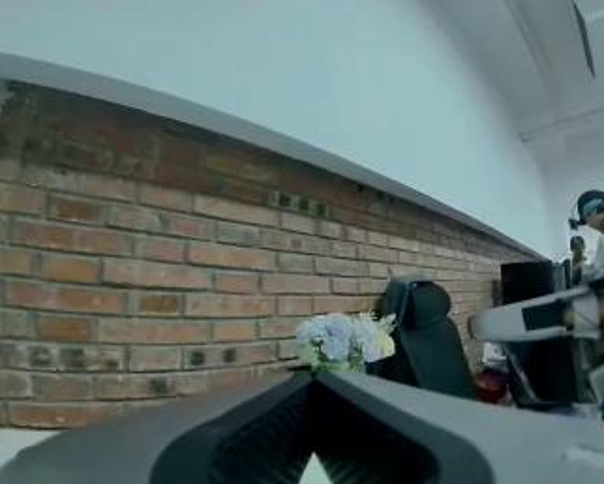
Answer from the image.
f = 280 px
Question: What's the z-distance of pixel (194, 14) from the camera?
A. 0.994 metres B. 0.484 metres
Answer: B

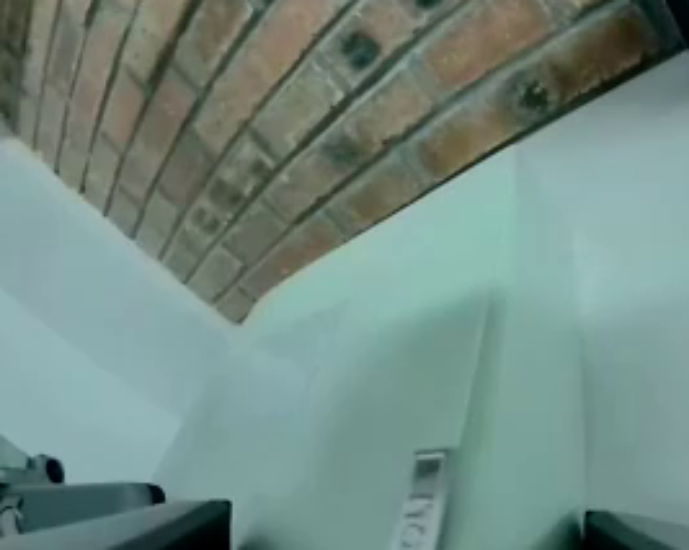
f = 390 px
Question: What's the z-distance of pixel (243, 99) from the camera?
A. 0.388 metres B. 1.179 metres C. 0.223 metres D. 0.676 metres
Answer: A

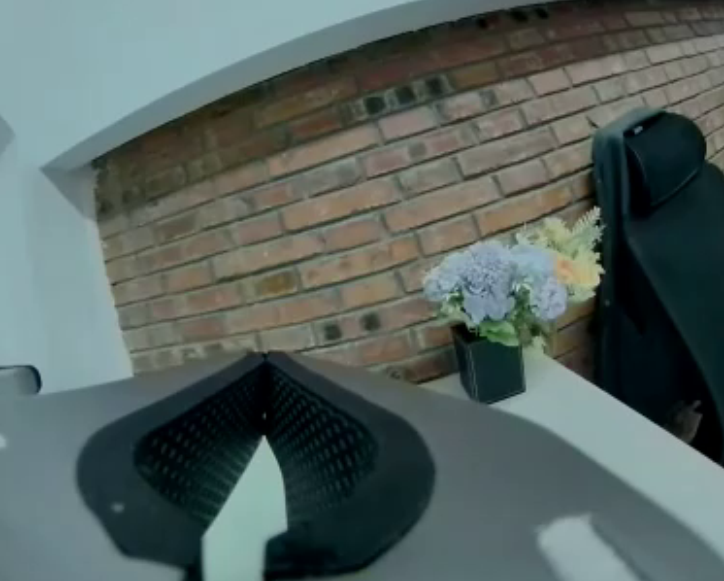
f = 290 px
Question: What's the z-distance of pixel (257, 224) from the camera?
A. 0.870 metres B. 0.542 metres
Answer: B

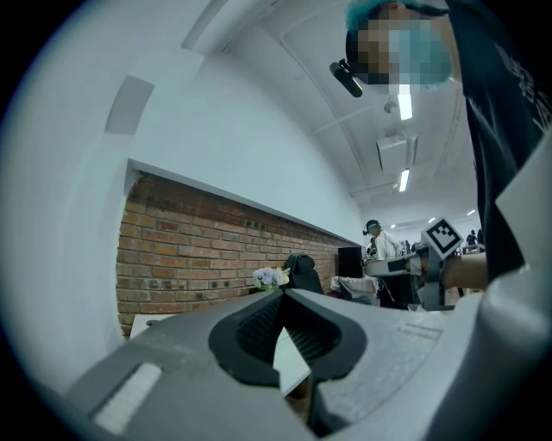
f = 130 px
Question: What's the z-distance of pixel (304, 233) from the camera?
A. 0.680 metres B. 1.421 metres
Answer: B

